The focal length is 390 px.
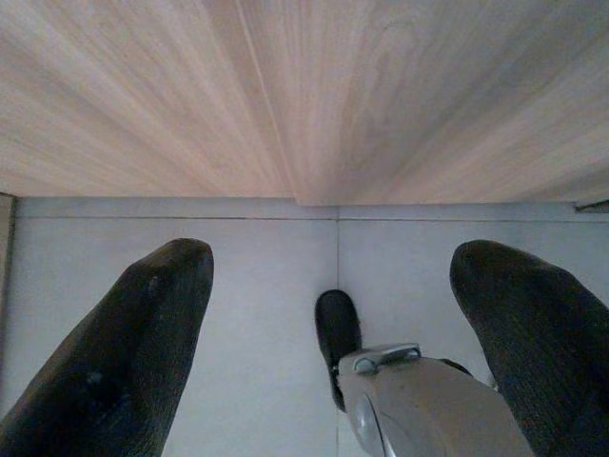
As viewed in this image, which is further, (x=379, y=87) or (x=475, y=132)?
(x=475, y=132)

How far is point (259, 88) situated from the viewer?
0.819 ft

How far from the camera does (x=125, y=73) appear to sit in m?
0.240

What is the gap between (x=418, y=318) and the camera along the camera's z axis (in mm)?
672

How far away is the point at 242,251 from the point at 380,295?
25.3 centimetres

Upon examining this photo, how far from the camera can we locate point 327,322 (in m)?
0.640

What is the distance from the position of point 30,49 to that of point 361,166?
29.6 cm

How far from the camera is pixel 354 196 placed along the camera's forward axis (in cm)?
58.8

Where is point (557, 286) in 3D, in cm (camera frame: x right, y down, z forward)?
(4.7, 1.1, 7.1)

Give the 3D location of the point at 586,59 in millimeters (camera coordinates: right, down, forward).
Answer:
(152, -91, 207)

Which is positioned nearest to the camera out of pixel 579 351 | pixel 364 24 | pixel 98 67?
pixel 579 351

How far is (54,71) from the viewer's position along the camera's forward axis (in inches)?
9.41

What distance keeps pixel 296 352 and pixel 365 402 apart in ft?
1.073

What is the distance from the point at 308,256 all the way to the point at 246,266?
0.109 metres

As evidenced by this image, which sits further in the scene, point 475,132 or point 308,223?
point 308,223

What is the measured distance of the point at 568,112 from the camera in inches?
10.86

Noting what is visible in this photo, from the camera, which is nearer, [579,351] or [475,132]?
[579,351]

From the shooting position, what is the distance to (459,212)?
0.687 m

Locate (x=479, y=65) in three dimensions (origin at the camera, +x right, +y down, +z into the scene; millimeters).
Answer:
(97, -91, 214)

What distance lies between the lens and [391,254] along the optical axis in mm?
685

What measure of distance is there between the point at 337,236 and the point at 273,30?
51.8 cm

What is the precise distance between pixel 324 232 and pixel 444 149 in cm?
34.6

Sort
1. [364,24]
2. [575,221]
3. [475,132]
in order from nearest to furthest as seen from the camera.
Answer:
[364,24] → [475,132] → [575,221]
